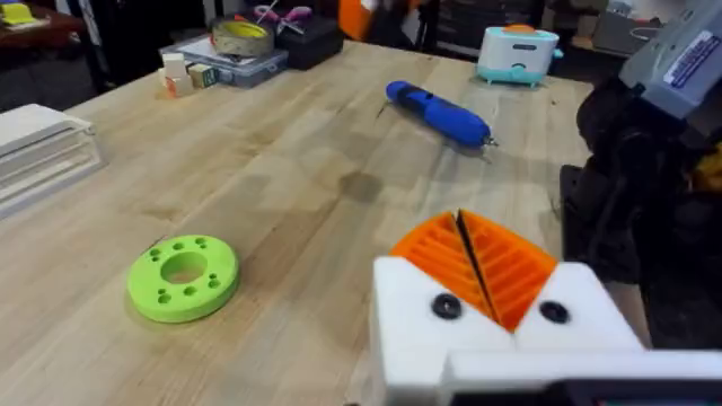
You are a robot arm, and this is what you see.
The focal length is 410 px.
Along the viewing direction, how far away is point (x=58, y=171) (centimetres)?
approx. 46.3 centimetres
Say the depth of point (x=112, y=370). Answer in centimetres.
approx. 29.4 centimetres
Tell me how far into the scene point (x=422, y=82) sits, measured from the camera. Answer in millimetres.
approx. 782 millimetres
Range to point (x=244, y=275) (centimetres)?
approx. 37.3 centimetres
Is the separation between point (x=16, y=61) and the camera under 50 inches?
no
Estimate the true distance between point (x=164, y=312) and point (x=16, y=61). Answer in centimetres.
approx. 372.5 centimetres
